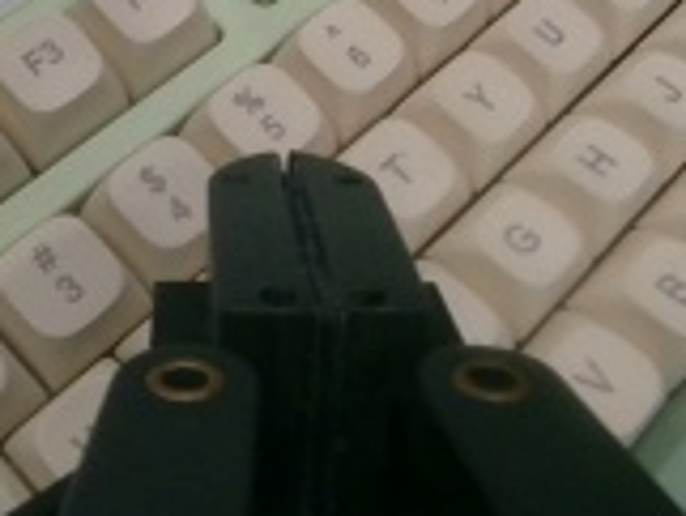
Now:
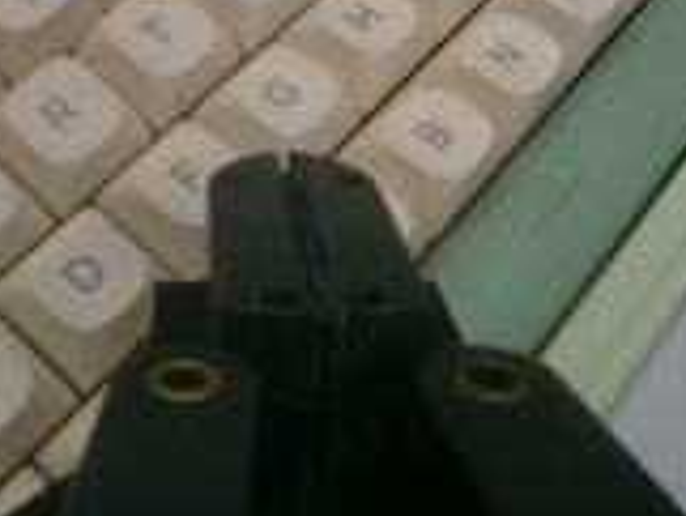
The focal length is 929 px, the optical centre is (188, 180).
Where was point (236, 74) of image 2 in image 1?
[469, 213]
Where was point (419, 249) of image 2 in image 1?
[662, 408]
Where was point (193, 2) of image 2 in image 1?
[431, 140]
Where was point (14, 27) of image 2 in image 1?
hidden
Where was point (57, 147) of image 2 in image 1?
hidden
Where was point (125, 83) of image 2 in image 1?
hidden
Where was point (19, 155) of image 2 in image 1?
hidden
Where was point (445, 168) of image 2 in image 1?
out of view
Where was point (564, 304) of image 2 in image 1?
out of view
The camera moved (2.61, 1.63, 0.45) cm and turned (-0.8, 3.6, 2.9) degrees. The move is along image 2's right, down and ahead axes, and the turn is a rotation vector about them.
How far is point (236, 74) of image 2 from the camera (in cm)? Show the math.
In image 1: (469, 213)
Lens distortion: small
Without the rotation = (469, 213) rotated by (0.8, -3.6, -2.9) degrees = (407, 187)
Parallax in x = 407 - 236 = 171 px
Pixels from centre = 407 - 188 = 219 px
Depth = (focal length × move right - pixels from centre × move ahead) / parallax = (929 × 2.61 - 219 × 0.45) / 171 = (2424.69 - 98.55) / 171 = 2326.14 / 171 = 13.6 cm
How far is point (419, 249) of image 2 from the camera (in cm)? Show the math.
In image 1: (662, 408)
Lens distortion: small
Without the rotation = (662, 408) rotated by (0.8, -3.6, -2.9) degrees = (599, 366)
Parallax in x = 599 - 419 = 180 px
Pixels from centre = 599 - 188 = 411 px
Depth = (focal length × move right - pixels from centre × move ahead) / parallax = (929 × 2.61 - 411 × 0.45) / 180 = (2424.69 - 184.95) / 180 = 2239.74 / 180 = 12.4 cm
